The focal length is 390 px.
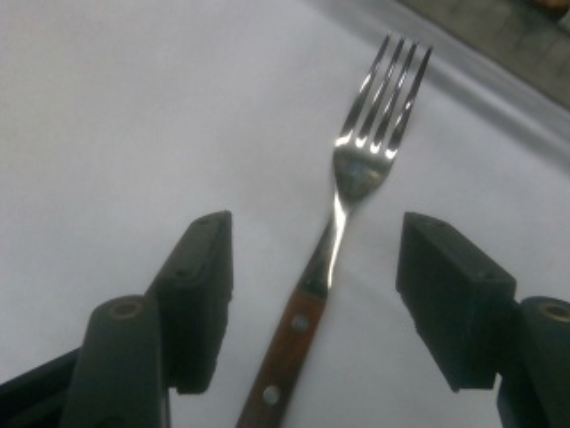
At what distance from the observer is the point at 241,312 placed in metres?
0.15

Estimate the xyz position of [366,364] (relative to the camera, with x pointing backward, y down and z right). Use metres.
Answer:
(-0.148, 0.058, 0.031)

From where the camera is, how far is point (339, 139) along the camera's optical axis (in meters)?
0.16

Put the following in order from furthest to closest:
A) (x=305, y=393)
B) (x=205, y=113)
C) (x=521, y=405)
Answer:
(x=205, y=113), (x=305, y=393), (x=521, y=405)

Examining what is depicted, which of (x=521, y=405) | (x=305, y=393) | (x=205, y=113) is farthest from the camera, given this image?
(x=205, y=113)

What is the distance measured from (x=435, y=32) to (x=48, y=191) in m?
0.18

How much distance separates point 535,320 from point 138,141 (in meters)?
0.15

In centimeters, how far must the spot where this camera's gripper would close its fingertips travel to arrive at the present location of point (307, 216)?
4.6

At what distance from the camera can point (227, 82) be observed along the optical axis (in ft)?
0.56

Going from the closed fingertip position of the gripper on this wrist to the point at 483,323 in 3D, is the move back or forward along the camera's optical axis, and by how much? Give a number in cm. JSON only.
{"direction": "back", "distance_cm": 4.3}

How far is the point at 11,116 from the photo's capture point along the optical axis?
0.17 meters

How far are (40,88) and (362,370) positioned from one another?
0.18 metres

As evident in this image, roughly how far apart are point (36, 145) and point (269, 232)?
10.9 cm

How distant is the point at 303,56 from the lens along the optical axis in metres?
0.17

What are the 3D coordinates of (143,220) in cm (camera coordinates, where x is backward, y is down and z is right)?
(-16.0, 0.3, -5.9)

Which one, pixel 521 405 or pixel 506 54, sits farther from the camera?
pixel 506 54

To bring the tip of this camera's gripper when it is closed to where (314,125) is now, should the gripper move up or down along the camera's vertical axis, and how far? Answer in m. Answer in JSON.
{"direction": "up", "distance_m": 0.044}

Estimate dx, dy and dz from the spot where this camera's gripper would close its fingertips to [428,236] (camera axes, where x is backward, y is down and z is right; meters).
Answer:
(0.025, -0.002, 0.025)

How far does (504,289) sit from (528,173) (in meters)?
0.11

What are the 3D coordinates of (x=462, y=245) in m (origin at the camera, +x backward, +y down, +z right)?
(-0.083, 0.007, 0.038)

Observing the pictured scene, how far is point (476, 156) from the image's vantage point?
160 mm

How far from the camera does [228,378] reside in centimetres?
14.9

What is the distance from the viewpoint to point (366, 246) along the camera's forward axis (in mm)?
155

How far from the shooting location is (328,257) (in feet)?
0.51

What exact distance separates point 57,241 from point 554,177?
0.21 metres

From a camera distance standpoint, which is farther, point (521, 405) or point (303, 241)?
point (303, 241)

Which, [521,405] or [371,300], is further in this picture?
[371,300]
